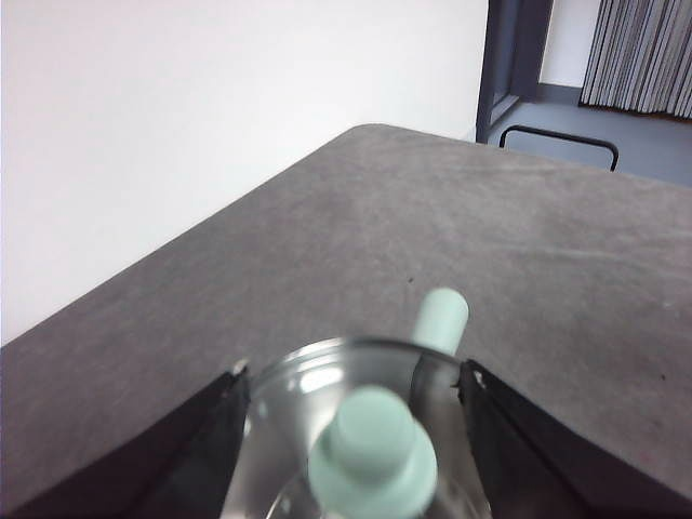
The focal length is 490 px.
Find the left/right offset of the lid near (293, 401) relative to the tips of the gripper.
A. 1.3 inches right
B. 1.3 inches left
B.

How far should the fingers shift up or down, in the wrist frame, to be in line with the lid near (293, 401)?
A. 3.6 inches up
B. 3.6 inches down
B.

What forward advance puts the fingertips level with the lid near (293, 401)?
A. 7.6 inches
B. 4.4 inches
B.

